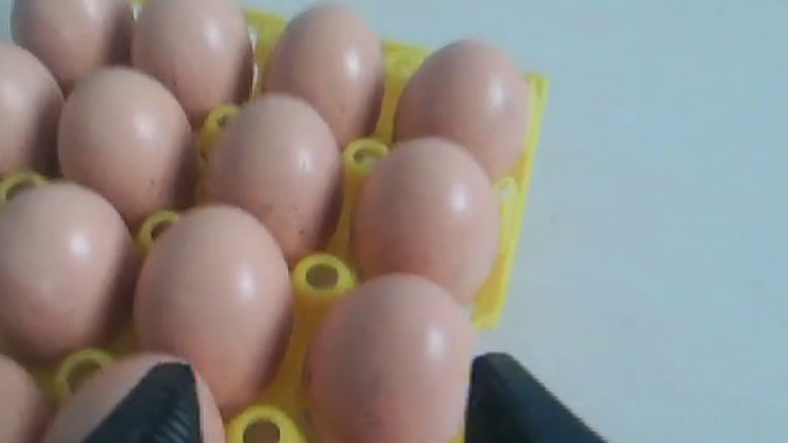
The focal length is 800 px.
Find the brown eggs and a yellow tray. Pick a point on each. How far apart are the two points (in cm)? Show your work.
Brown eggs: at (218, 292), depth ~ 19.3 cm
Yellow tray: at (262, 437), depth ~ 19.7 cm
Offset across the image ~ 3.7 cm
Depth offset = 19.7 - 19.3 = 0.4 cm
Distance = sqrt(offset across the image**2 + depth offset**2) = sqrt(3.7**2 + 0.4**2) = 3.7 cm
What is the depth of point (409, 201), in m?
0.212
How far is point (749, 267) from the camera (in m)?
0.288
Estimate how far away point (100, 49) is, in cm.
27.6
